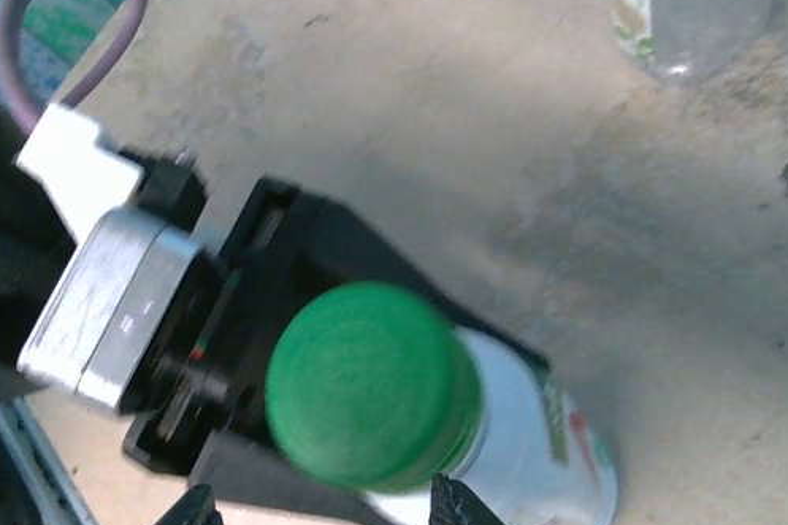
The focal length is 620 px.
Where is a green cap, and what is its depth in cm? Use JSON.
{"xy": [373, 386], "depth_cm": 11.3}
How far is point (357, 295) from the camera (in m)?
0.121
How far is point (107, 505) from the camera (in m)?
0.404
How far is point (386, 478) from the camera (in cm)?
11.1
